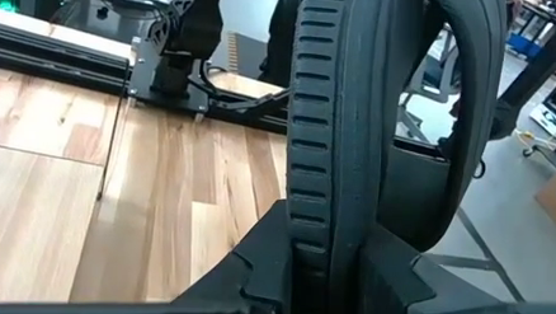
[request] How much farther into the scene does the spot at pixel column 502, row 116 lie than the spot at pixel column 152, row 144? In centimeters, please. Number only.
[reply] 18.9
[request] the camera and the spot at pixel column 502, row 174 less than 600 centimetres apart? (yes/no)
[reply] Yes.
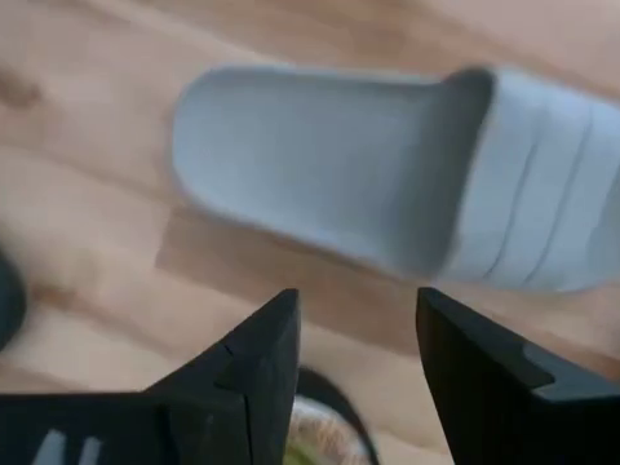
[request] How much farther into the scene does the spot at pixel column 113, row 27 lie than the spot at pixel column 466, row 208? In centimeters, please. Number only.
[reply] 5.3
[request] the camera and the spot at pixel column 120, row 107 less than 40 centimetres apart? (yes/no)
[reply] Yes.
